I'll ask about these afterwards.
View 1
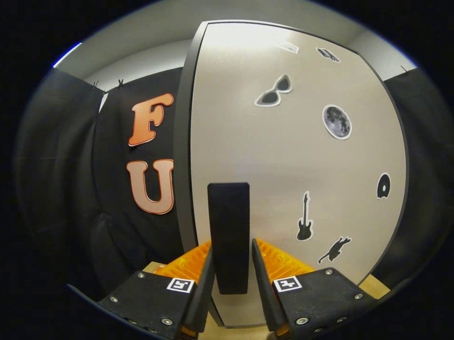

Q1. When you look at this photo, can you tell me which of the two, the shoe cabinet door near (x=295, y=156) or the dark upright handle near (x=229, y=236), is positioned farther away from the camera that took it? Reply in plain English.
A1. The shoe cabinet door is deeper.

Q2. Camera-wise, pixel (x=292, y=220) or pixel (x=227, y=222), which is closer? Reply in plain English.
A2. That would be pixel (x=227, y=222).

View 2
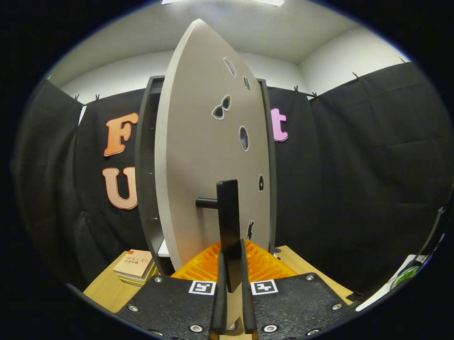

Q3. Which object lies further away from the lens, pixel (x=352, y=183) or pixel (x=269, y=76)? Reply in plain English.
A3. Pixel (x=269, y=76) is deeper.

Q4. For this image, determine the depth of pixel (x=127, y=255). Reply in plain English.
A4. Pixel (x=127, y=255) sits about 142 millimeters away.

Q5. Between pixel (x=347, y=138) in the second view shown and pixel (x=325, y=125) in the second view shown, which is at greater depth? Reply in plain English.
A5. Farther: pixel (x=325, y=125) in the second view shown

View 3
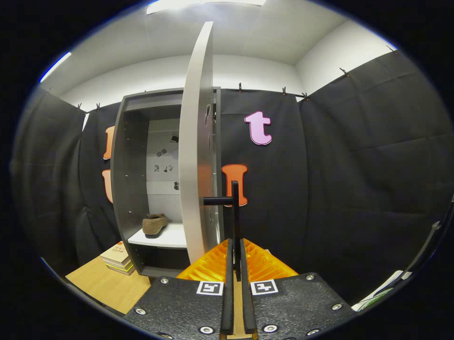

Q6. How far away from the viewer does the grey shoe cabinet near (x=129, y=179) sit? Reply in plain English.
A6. I'd say 142 millimeters.

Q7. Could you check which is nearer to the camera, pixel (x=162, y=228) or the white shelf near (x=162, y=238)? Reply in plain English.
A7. The closer one is the white shelf near (x=162, y=238).

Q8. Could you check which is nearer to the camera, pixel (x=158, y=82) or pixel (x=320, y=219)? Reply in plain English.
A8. Should be pixel (x=320, y=219).

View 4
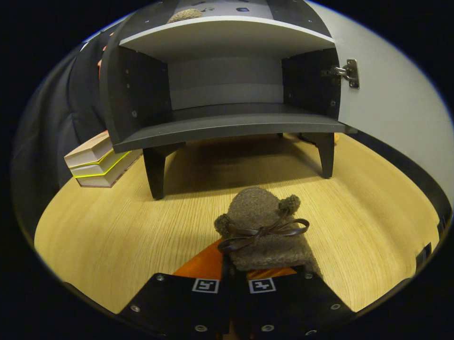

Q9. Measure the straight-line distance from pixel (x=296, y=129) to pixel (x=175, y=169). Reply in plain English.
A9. My estimate is 256 millimeters.

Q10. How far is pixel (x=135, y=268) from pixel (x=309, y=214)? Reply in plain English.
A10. Looks like 248 millimeters.

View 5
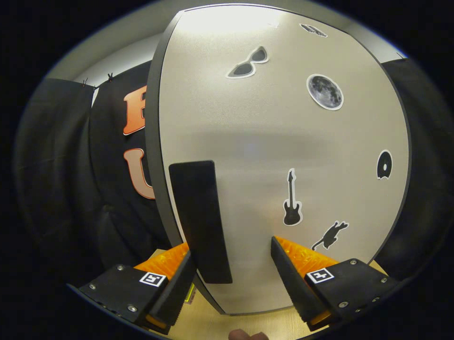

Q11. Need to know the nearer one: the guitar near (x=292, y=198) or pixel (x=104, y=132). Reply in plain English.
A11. Going with the guitar near (x=292, y=198).

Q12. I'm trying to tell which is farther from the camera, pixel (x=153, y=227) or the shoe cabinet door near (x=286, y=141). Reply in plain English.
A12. The more distant is pixel (x=153, y=227).

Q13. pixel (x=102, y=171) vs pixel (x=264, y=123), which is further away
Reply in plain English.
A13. I think pixel (x=102, y=171).

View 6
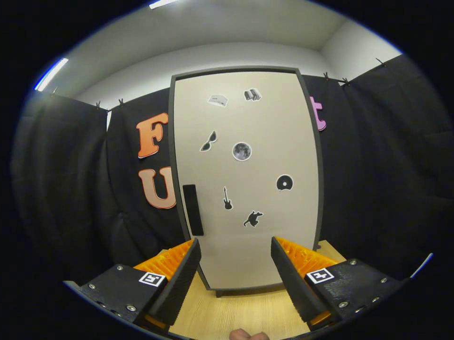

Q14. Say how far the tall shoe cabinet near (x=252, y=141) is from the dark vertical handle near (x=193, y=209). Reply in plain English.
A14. 221 millimeters or so.

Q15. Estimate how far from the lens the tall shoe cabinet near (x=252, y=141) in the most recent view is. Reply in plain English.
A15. Maybe 335 millimeters.

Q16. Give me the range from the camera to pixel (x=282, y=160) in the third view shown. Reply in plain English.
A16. It's 249 millimeters away.

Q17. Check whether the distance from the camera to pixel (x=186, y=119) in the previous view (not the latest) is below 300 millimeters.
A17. yep

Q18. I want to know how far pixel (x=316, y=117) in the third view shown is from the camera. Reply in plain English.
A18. I'd estimate 238 millimeters.

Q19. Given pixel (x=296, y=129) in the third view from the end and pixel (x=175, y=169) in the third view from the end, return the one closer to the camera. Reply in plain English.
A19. The closer one is pixel (x=296, y=129) in the third view from the end.

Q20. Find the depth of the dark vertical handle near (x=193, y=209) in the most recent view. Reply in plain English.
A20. I'd say 336 millimeters.

